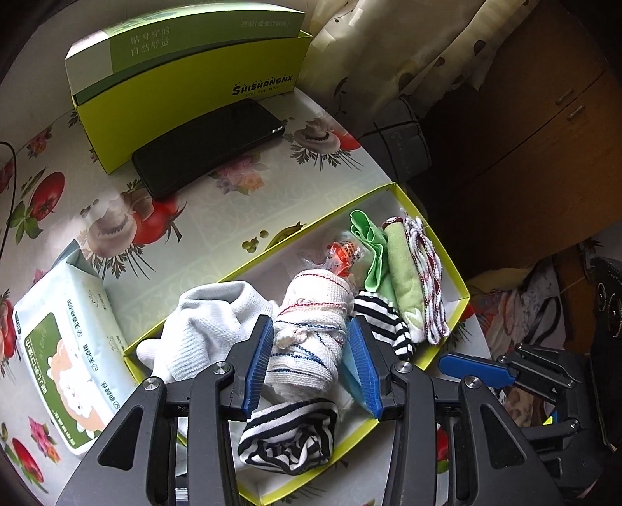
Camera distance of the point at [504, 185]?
24 inches.
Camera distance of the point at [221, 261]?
7 inches.
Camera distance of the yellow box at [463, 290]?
9 inches.
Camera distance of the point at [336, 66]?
10 inches.
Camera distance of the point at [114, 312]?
6 inches.
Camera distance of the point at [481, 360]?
5 inches.
